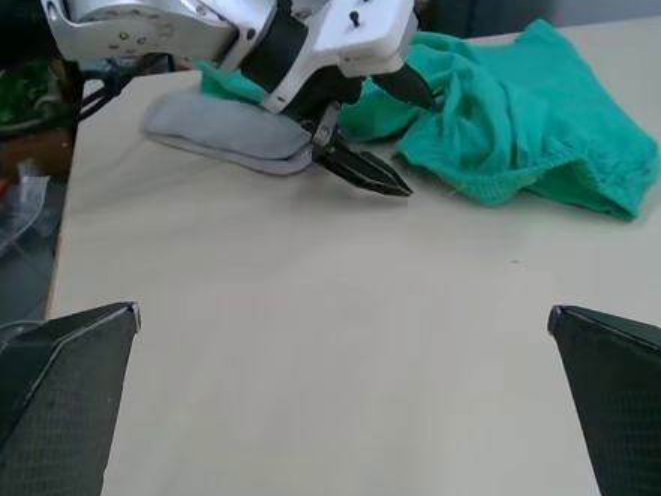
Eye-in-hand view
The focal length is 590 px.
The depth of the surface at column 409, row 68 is 36.9cm.
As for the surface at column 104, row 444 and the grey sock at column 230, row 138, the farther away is the grey sock at column 230, row 138.
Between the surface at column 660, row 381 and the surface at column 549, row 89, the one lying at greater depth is the surface at column 549, row 89.
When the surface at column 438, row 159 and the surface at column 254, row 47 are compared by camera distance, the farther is the surface at column 438, row 159.
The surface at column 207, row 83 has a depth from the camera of 51.3cm.
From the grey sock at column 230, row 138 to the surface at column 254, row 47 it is 12.4cm.
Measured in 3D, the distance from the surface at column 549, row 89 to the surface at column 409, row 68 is 15.3cm.
